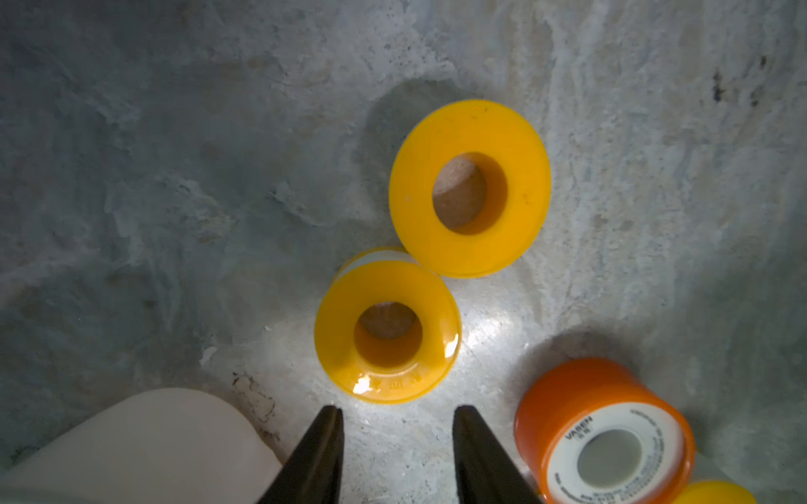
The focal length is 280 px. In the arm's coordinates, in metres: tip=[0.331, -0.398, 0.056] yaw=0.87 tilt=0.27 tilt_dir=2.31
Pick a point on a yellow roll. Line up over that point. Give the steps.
Yellow roll: at (388, 371)
Spot straight below the gripper: (397, 371)
Gap right in the image ≈ -0.004 m
Gap up in the image ≈ 0.000 m
Image right, in the arm's axes = (cos(yaw), sin(yaw)) = (cos(0.87), sin(0.87)) = (0.645, 0.764)
Image up, in the arm's axes = (-sin(yaw), cos(yaw)) = (-0.764, 0.645)
Move = gap right × image right + gap up × image up = -0.004 × (0.645, 0.764) + 0.000 × (-0.764, 0.645) = (-0.003, -0.003) m
Goal = tip + move = (0.331, -0.398) + (-0.003, -0.003) = (0.328, -0.401) m
Length of the move = √((-0.003)² + (-0.003)²) = 0.004 m
Lined up already (within 0.02 m)? 0.004 < 0.02, so yes
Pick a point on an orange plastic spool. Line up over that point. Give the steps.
Orange plastic spool: at (603, 442)
Spot straight below the gripper: (397, 371)
Gap right in the image ≈ 0.097 m
Gap up in the image ≈ -0.039 m
Image right, in the arm's axes = (cos(yaw), sin(yaw)) = (cos(0.87), sin(0.87)) = (0.645, 0.764)
Image up, in the arm's axes = (-sin(yaw), cos(yaw)) = (-0.764, 0.645)
Move = gap right × image right + gap up × image up = 0.097 × (0.645, 0.764) + (-0.039) × (-0.764, 0.645) = (0.092, 0.049) m
Goal = tip + move = (0.331, -0.398) + (0.092, 0.049) = (0.423, -0.349) m
Length of the move = √(0.092² + 0.049²) = 0.104 m
Lined up already (within 0.02 m)? 0.104 ≥ 0.02, so no
